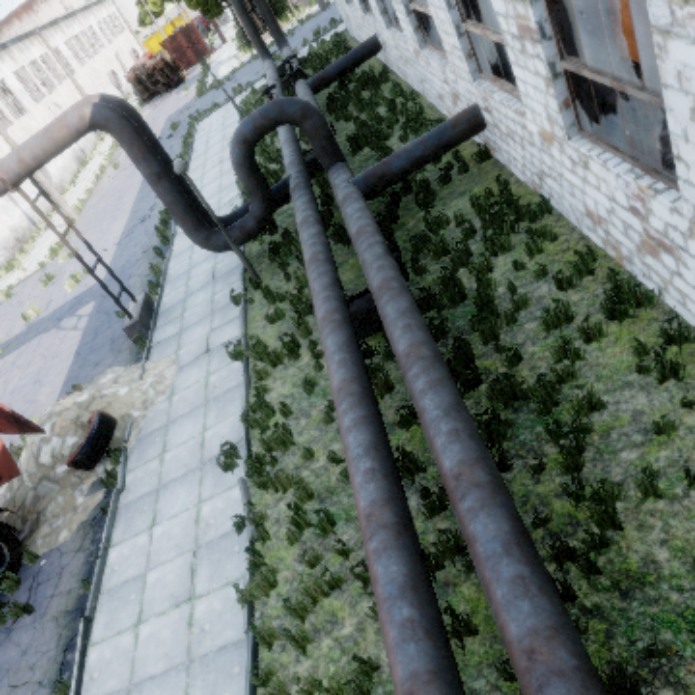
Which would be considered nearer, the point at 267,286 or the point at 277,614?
the point at 277,614

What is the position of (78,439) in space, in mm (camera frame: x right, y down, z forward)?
(-5960, 2044, 13037)

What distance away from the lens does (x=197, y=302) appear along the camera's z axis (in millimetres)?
17223

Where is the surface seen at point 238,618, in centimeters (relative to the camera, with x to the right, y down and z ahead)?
(-149, 369, 785)

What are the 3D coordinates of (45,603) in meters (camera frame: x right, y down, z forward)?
(-5.42, 4.58, 10.14)

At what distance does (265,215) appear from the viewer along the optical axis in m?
16.0

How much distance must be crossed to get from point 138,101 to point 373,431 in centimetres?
7094

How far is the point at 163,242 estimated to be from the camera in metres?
22.8

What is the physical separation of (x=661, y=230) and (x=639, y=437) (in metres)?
2.45

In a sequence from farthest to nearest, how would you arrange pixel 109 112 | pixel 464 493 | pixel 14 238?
1. pixel 14 238
2. pixel 109 112
3. pixel 464 493

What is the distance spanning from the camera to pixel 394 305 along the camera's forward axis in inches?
370

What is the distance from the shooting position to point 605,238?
32.5 ft

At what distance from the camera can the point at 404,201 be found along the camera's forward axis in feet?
50.2

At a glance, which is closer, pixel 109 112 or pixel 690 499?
pixel 690 499

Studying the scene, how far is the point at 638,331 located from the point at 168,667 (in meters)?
7.73

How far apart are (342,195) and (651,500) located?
30.6 ft

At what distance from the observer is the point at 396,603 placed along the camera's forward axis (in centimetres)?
546

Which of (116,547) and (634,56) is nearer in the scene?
(116,547)

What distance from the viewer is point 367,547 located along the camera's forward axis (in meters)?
6.21

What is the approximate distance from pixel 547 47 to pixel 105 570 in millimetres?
10302

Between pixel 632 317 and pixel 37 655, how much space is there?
1036 centimetres

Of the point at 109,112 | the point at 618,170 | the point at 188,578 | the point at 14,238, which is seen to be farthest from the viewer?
the point at 14,238

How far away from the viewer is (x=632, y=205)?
833cm
